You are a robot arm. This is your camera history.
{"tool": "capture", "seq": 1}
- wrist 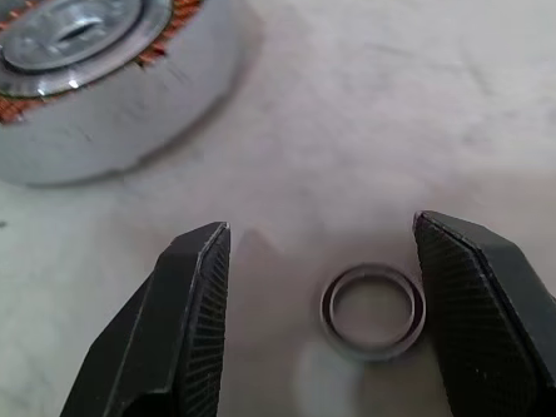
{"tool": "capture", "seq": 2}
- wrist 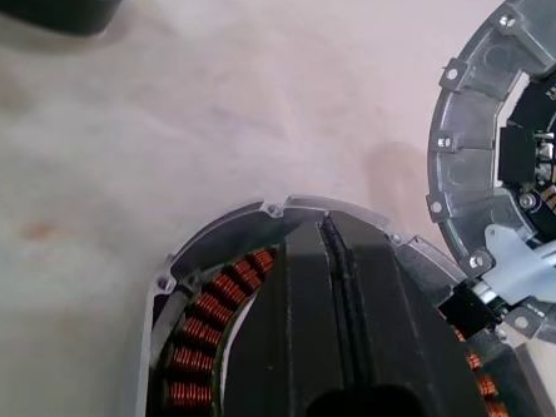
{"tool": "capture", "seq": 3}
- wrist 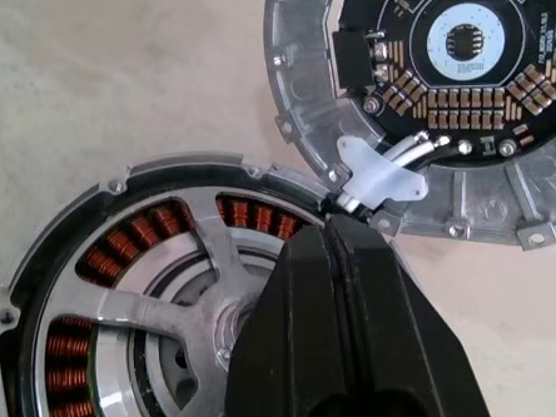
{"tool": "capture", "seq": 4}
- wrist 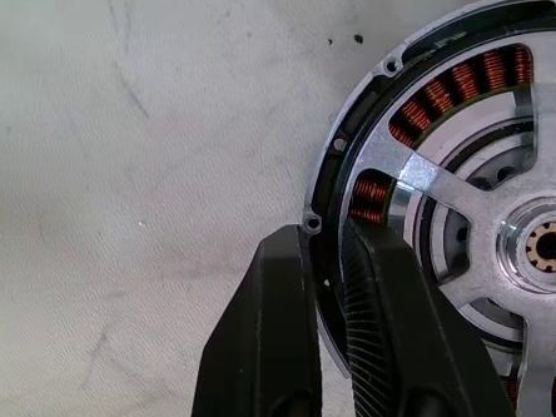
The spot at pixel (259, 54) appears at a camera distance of 0.141 m.
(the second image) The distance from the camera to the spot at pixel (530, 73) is 0.112 m.
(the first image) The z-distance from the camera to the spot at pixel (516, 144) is 0.117 m.
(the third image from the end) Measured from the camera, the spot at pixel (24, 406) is 0.090 m away.
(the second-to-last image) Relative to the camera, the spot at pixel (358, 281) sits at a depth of 0.072 m.
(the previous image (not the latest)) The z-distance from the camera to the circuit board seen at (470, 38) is 0.101 m.
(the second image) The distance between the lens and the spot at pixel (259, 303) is 0.074 m.
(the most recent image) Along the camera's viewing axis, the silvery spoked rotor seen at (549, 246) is 0.097 m out.
